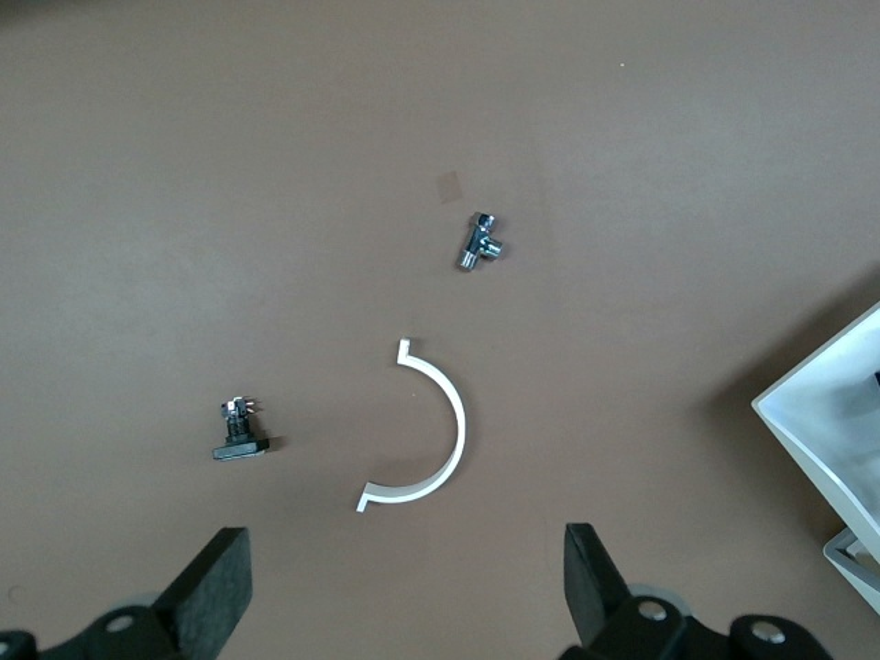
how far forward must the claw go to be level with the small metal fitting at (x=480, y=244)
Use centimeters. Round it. Moving straight along its axis, the tool tip reaches the level of the small metal fitting at (x=480, y=244) after 39 cm.
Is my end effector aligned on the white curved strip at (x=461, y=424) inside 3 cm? No
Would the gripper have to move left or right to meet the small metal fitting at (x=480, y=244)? The small metal fitting at (x=480, y=244) lies to the gripper's right.
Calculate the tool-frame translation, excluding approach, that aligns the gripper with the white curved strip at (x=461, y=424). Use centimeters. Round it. The sideways and vertical offset from the gripper's axis to the white curved strip at (x=461, y=424) is 3 cm to the right and 6 cm down.
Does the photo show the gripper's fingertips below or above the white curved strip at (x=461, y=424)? The gripper's fingertips appear below the white curved strip at (x=461, y=424) in the photo.
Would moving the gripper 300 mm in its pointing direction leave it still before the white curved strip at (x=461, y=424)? Yes
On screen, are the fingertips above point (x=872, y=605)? Yes.
